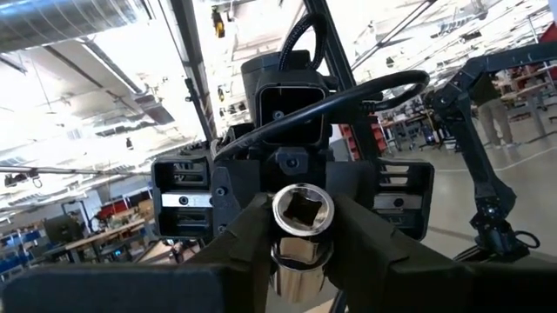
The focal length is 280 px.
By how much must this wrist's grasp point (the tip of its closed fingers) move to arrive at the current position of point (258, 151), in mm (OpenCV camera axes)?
(-24, -24, 76)

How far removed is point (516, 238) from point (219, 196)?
0.77m

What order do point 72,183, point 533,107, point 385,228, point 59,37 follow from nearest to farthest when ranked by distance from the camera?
point 385,228 < point 59,37 < point 533,107 < point 72,183

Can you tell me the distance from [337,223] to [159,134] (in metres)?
5.54

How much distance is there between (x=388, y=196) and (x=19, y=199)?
6.23 m

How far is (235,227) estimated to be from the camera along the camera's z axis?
75 mm

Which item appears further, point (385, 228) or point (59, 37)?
point (59, 37)

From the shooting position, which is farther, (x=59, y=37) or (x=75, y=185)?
(x=75, y=185)

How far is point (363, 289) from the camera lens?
7.3 centimetres

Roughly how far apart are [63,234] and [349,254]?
5.75 metres

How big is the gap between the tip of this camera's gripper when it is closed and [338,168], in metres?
0.06

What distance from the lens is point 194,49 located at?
2.47 metres

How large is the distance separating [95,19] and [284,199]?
2.48 metres

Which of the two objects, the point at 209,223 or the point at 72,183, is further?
the point at 72,183

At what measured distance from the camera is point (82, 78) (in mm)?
3468

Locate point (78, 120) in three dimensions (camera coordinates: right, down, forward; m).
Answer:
(-3.133, -0.599, 4.334)

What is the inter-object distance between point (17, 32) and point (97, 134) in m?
3.15

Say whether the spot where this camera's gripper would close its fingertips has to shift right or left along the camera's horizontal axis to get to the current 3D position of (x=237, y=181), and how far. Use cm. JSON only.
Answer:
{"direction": "left", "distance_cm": 3.6}

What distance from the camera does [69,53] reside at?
3005 mm

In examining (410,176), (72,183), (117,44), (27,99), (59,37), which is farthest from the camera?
(72,183)

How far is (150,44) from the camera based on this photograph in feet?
10.56

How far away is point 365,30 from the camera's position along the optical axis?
4.29m

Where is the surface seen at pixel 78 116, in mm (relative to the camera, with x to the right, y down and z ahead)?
(-3074, -641, 4253)

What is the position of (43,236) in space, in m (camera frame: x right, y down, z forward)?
(-3.743, 1.216, 4.395)

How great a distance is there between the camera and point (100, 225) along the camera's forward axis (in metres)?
4.75

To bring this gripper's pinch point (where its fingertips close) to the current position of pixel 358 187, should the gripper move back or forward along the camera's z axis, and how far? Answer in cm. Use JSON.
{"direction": "forward", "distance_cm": 5.7}

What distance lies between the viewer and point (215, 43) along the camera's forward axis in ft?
10.68
